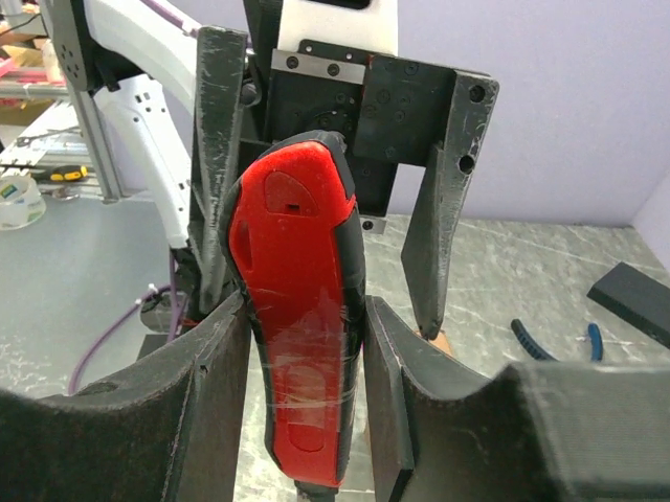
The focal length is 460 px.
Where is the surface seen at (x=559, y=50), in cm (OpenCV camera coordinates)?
(34.0, -30.4, 68.6)

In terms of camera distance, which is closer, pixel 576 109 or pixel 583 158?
pixel 576 109

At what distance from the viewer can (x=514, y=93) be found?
2.397ft

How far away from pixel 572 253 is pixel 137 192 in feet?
2.65

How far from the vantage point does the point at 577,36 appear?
67.3 centimetres

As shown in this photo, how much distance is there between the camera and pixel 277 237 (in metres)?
0.12

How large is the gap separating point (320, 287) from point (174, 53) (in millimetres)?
327

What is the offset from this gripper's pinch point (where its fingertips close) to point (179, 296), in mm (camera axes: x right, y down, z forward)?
(-205, 44, 468)

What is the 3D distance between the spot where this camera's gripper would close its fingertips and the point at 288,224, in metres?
0.04

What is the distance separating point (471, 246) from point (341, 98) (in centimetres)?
62.6

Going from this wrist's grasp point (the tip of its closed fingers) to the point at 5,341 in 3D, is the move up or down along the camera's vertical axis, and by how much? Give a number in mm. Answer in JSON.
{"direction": "down", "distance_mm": 103}

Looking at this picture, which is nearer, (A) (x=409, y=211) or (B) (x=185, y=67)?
(B) (x=185, y=67)

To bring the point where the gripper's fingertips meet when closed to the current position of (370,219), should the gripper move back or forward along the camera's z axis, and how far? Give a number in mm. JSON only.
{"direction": "forward", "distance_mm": 107}

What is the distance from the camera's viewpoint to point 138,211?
82.0 centimetres

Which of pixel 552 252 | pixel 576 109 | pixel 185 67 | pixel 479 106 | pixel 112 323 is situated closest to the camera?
pixel 479 106

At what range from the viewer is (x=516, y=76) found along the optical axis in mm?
712

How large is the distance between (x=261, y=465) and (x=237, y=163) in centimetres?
40.8

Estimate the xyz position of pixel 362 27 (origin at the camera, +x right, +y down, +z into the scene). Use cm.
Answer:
(1.3, -10.9, 22.0)

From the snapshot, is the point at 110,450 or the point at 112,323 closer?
the point at 110,450

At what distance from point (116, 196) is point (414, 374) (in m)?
0.88

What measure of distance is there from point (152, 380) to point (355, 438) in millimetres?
493

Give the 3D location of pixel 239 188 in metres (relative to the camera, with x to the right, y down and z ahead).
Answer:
(-0.024, -0.016, 0.115)

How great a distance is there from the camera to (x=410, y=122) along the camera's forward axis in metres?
0.23

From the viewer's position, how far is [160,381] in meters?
0.08

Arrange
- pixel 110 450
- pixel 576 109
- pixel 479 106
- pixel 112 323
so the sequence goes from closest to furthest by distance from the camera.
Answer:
1. pixel 110 450
2. pixel 479 106
3. pixel 112 323
4. pixel 576 109

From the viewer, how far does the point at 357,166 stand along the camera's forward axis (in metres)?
0.24

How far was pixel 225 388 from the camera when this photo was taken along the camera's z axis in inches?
4.09
